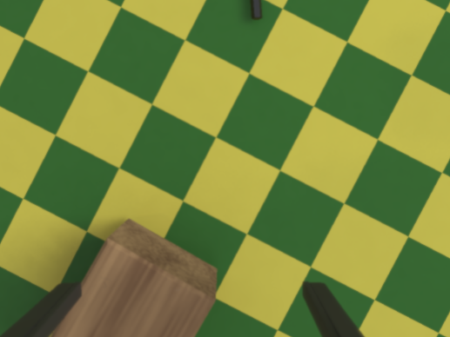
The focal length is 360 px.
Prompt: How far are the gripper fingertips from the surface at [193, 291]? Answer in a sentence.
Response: The Euclidean distance from the gripper fingertips to the surface at [193, 291] is 1.3 centimeters.

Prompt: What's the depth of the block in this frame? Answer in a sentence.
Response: The camera's distance to the block comes out to 13.1 centimeters.

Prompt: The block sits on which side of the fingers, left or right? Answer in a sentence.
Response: Relative to my fingers, the block is on my left.

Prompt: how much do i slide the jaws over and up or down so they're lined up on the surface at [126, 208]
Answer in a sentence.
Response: To line the gripper up with the surface at [126, 208], it should move 3.4 centimeters to the left and 1.6 centimeters up.

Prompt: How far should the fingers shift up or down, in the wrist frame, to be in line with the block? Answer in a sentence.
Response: The up/down offset of the block from the tool axis, in the gripper frame, is 0.8 centimeters down.

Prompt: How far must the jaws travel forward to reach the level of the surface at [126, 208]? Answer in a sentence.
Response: The fingertips would draw level with the surface at [126, 208] after a forward move of 4.5 centimeters.

